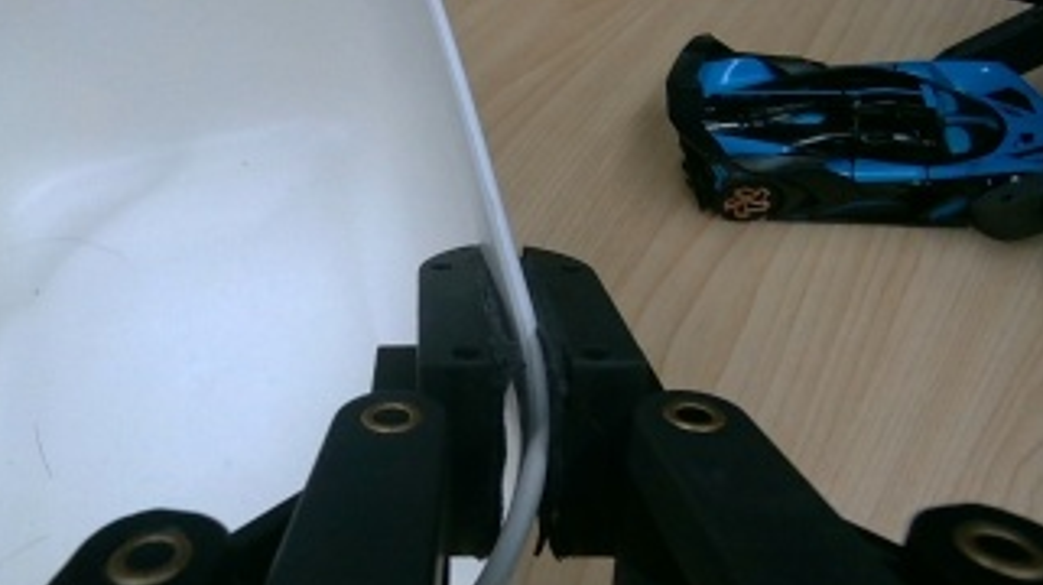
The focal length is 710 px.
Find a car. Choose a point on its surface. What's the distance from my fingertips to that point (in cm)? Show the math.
Where the fingertips would meet: at (489, 304), depth ≈ 10.8 cm
Car: at (862, 144), depth ≈ 25.0 cm
Forward = object depth - fingertip depth = 25.0 - 10.8 = 14.2 cm
Right of the fingertips ≈ 13.9 cm
Down from the fingertips ≈ -6.3 cm
Total distance = √(forward² + right² + down²) = √(14.2² + 13.9² + (-6.3)²) = 20.8 cm
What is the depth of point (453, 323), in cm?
9.4
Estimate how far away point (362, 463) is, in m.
0.071
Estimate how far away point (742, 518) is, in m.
0.063
